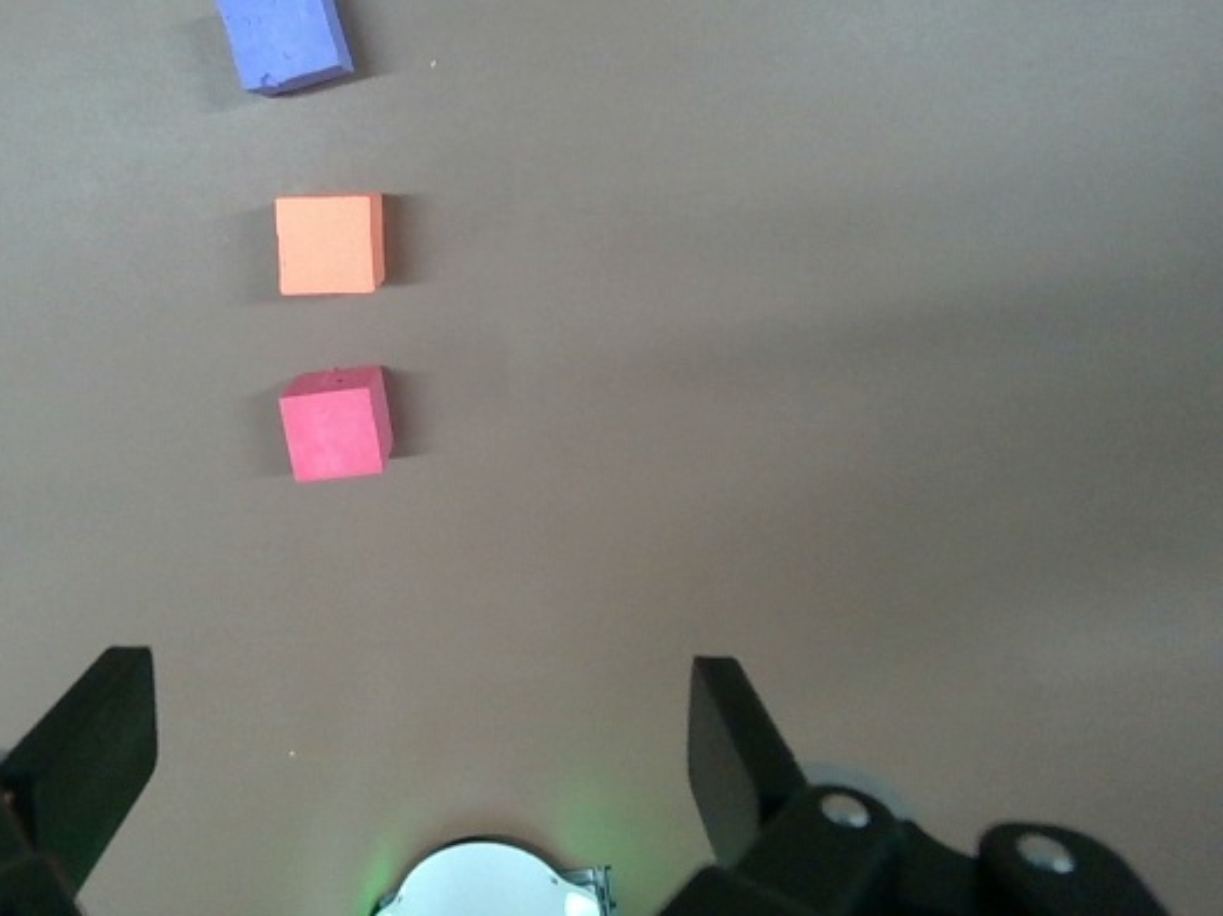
Does the width of the orange block exceed 100 mm? True or false?
false
Quick one: depth of the orange block (mm)? Leave out the unit.
559
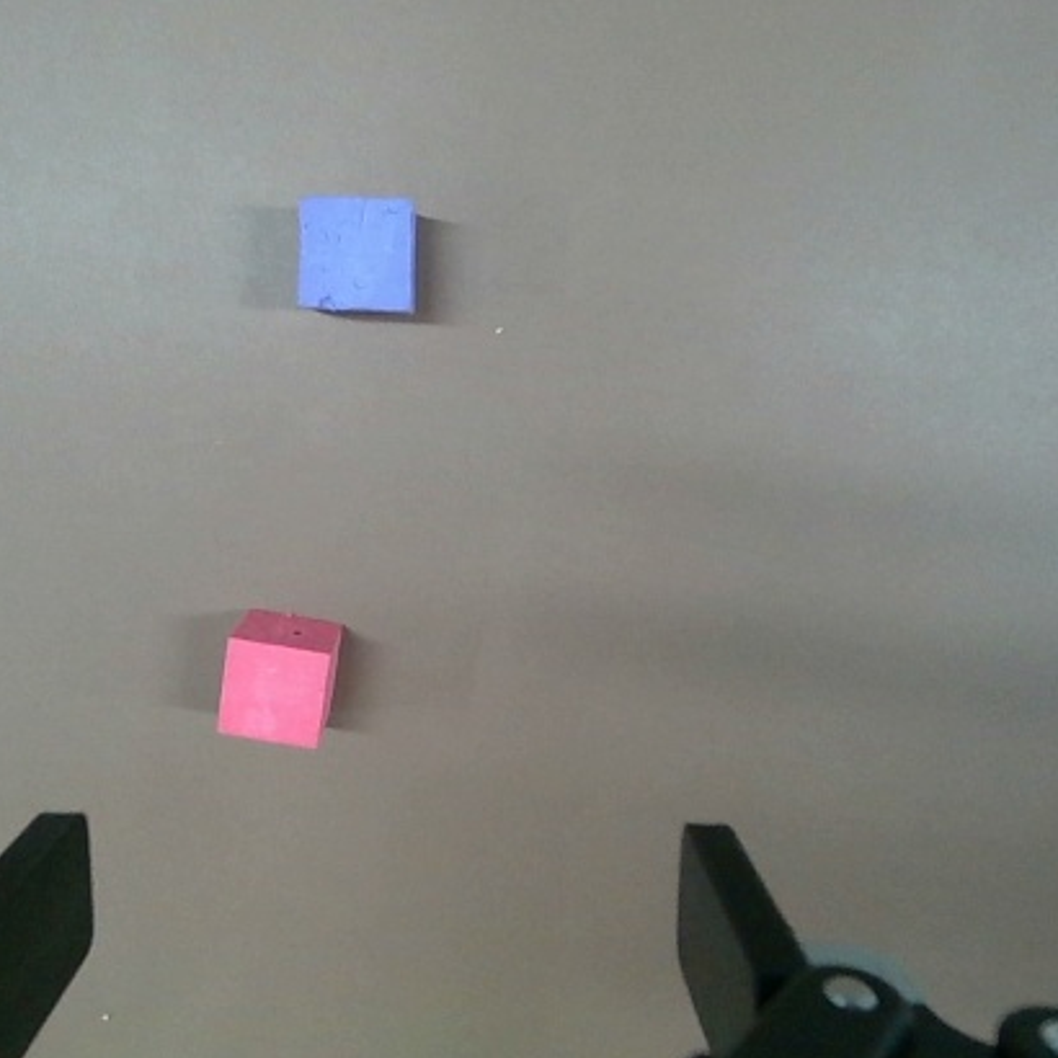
Does the width of the block at pixel (282, 656) exceed 90 mm? True or false?
false
Quick one: depth of the block at pixel (282, 656) (mm)? Leave out the unit.
576
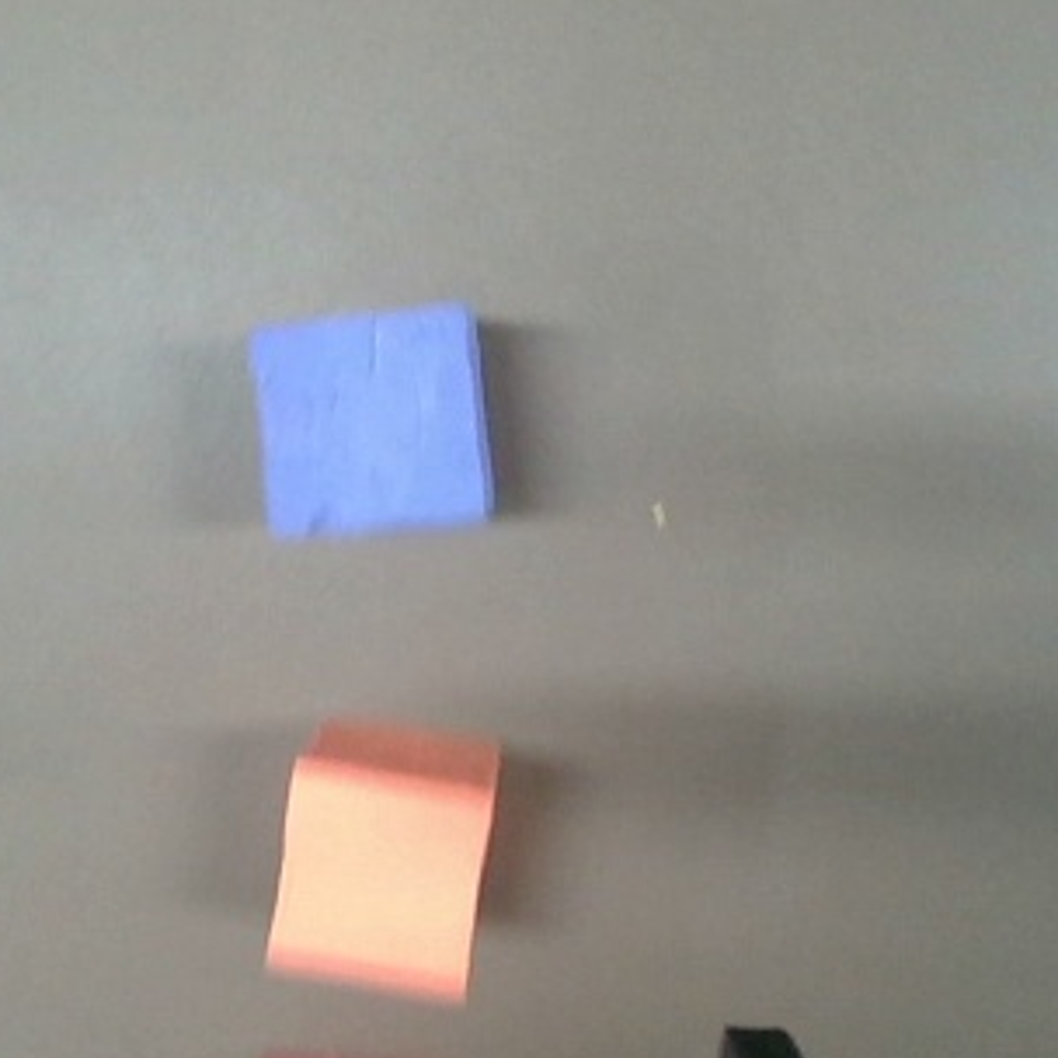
Quick one: depth of the orange block (mm)? Leave out the unit.
384
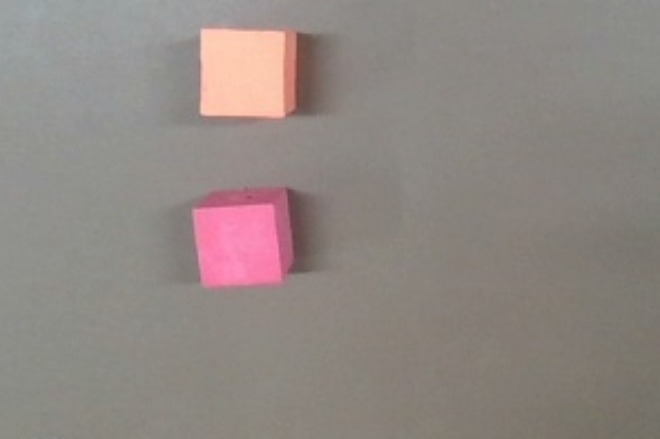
Quick one: depth of the orange block (mm)? Leave out the unit.
596
